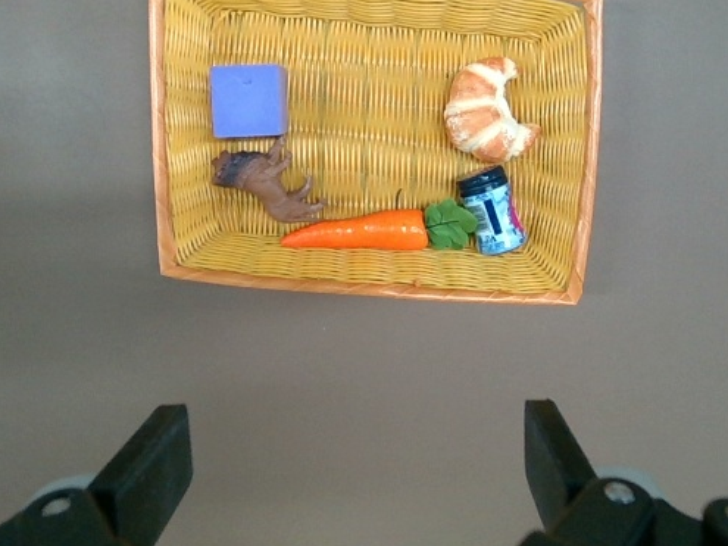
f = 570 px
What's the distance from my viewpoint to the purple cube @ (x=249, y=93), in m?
It's about 0.496 meters away.
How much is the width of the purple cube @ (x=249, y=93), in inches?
Roughly 2.5 inches.
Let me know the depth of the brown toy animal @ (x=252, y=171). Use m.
About 0.536 meters from the camera.
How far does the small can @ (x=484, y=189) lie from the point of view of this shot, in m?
Looks like 0.527 meters.
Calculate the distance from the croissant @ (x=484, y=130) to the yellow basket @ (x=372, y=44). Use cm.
Estimated: 13.8 centimeters.
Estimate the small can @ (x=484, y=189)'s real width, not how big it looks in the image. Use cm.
Best guess: 3.7 centimeters.
